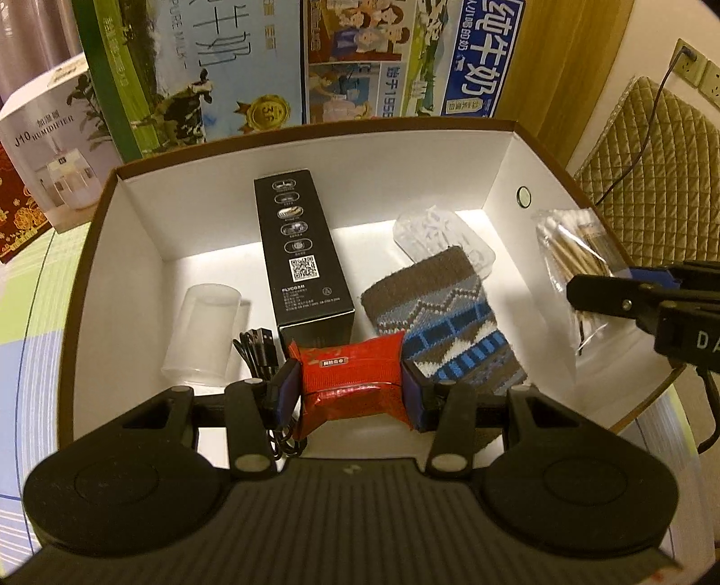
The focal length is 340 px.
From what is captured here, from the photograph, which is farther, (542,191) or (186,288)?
(186,288)

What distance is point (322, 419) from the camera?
5.50 inches

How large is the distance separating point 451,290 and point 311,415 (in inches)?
5.46

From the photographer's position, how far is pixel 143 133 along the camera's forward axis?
26.8cm

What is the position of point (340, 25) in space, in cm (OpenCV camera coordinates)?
(-1.2, -27.9, 28.1)

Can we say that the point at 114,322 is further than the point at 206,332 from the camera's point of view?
No

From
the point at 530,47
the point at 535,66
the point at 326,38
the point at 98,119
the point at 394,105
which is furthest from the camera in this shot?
the point at 535,66

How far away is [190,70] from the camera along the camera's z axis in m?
0.237

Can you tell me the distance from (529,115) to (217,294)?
0.697 meters

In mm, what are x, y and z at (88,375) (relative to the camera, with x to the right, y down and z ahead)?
(-140, 48, 133)

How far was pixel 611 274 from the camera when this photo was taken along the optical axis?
13.4cm

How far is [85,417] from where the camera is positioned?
11.9cm

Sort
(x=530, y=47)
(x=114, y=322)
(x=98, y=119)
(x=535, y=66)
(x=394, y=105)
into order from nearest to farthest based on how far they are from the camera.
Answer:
(x=114, y=322) < (x=98, y=119) < (x=394, y=105) < (x=530, y=47) < (x=535, y=66)

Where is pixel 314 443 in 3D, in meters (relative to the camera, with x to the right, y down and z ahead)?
(-0.026, 0.110, 0.214)

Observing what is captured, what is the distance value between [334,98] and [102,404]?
0.384 m

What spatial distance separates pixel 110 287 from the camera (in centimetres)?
17.8

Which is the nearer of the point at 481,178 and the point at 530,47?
the point at 481,178

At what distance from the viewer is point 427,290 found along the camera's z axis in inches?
8.89

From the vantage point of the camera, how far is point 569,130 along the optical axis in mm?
657

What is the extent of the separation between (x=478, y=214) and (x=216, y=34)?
321 millimetres

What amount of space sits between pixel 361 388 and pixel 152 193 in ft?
0.705

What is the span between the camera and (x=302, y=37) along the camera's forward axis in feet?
0.846

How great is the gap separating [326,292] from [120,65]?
0.278 m
